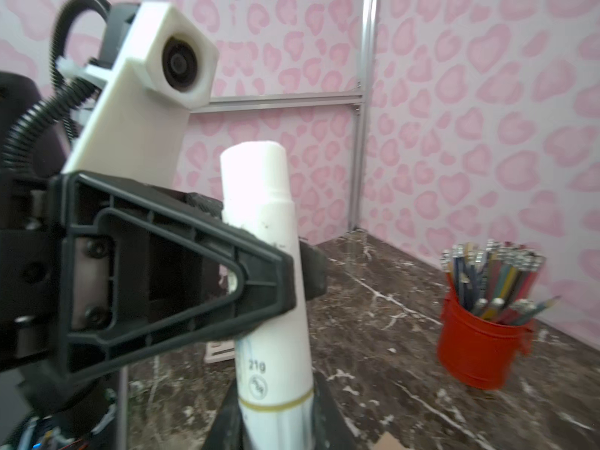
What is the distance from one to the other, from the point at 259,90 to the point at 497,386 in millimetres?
708

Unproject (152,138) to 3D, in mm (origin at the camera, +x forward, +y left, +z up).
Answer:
(123, 76, 41)

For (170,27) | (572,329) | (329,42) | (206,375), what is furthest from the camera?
(329,42)

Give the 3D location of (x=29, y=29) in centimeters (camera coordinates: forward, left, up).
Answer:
(39.1, 46.7, 31.6)

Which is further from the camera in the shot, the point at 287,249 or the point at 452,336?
the point at 452,336

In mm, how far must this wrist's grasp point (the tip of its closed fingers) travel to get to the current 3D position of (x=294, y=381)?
25

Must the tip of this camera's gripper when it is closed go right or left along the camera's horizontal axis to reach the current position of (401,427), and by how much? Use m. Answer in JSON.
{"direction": "right", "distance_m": 0.142}

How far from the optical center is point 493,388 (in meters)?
0.40

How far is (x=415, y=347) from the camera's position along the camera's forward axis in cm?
46.3

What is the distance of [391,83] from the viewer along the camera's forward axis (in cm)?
72.4

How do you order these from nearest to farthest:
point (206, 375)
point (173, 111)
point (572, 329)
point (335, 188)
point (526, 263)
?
point (173, 111), point (526, 263), point (206, 375), point (572, 329), point (335, 188)

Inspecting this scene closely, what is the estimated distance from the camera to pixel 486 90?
0.56m

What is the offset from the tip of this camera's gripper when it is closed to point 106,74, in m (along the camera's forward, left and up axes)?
(0.010, 0.075, 0.113)

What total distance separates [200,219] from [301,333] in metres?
0.04

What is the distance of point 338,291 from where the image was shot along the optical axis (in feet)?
1.95

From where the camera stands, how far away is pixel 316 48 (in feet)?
2.25

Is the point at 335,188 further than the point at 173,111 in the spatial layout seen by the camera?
Yes

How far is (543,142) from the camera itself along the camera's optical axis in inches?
19.82

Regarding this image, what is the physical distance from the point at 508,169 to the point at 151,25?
0.66 m

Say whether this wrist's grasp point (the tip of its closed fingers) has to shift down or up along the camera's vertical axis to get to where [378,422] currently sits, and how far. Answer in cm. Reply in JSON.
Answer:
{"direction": "down", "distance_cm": 19.9}

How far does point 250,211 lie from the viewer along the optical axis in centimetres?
7.5

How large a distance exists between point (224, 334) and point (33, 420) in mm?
486

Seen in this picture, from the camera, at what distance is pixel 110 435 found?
31.4 cm

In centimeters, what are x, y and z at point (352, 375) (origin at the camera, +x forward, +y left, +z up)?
(41.1, -8.1, -22.5)

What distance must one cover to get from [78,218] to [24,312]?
0.03 meters

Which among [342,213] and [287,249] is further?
[342,213]

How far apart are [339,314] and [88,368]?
494mm
